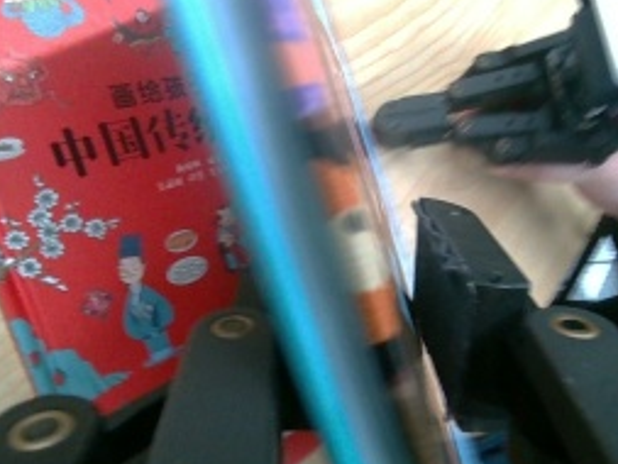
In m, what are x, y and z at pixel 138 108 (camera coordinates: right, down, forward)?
(-0.067, -0.049, 0.210)

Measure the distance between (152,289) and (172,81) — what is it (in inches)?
3.36

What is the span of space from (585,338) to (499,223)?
12.18 inches

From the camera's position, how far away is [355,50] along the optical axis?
0.984 feet

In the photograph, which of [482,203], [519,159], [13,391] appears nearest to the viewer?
[13,391]

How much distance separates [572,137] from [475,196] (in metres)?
0.086

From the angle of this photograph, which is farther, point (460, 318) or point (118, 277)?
point (118, 277)

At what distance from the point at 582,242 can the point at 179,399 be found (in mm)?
440

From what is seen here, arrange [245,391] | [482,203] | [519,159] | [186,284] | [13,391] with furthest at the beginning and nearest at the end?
[482,203] → [519,159] → [186,284] → [13,391] → [245,391]

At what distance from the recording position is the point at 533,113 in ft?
0.913

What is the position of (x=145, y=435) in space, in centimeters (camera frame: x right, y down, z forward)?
(-2.2, 2.7, 7.0)

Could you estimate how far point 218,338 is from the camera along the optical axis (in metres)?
0.073

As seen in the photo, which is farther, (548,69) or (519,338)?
(548,69)

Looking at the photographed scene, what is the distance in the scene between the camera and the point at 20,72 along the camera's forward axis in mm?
187

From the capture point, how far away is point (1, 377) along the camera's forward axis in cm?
18.2

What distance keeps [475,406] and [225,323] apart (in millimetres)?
40

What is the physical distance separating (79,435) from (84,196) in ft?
0.505

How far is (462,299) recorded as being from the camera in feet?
0.254

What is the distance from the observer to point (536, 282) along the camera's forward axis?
38.3 centimetres

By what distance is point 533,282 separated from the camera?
1.251 ft

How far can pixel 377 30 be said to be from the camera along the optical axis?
1.025 ft

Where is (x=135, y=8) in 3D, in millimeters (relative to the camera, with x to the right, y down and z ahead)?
(-69, -90, 214)
